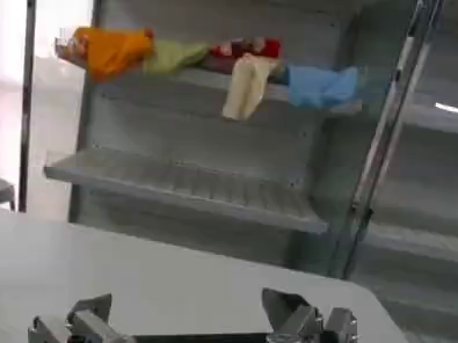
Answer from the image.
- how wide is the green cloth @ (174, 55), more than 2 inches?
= Yes.
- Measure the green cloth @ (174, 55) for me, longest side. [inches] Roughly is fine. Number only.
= 6
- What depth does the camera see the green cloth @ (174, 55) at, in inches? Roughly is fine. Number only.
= 41
